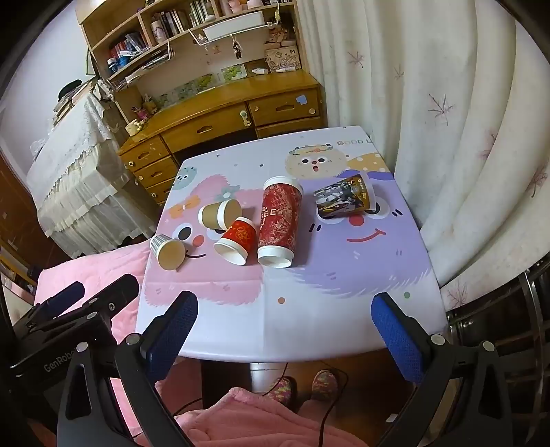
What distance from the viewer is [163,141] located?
0.963 m

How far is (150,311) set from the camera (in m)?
0.422

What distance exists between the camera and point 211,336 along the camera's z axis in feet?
1.215

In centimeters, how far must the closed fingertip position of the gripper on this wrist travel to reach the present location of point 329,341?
26.1

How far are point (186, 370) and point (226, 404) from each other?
2.092 ft

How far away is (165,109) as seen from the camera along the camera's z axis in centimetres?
115.4

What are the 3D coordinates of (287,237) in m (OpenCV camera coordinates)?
(0.008, 0.003, 0.389)

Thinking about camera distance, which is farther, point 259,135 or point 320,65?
point 259,135

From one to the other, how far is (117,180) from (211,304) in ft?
4.116

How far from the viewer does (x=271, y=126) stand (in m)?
1.002

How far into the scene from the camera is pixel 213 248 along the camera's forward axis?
1.590 ft

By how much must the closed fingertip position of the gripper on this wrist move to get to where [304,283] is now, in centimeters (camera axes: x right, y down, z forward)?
(3.8, 5.5, 26.9)

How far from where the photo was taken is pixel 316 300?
1.236ft

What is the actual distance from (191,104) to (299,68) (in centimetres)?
71.7

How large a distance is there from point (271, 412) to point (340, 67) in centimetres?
87.6

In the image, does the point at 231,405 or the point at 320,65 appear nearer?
the point at 231,405

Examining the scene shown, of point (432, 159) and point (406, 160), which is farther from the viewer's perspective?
point (406, 160)

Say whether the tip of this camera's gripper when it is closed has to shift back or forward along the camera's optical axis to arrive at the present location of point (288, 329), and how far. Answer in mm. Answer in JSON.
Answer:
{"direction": "forward", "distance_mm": 226}

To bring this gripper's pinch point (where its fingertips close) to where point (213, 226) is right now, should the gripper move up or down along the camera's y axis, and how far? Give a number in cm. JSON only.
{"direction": "up", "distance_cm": 5.9}

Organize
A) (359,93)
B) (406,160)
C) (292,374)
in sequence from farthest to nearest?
(292,374), (359,93), (406,160)

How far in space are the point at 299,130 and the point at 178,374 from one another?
4.152 ft

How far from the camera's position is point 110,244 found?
4.593 feet

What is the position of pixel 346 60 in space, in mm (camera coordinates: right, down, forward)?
(202, -566, 479)

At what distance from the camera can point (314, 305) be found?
14.66 inches

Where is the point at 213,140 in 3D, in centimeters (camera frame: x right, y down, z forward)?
(-39.1, -53.0, 104.3)

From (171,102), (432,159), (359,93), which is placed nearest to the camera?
(432,159)

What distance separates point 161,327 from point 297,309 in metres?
0.322
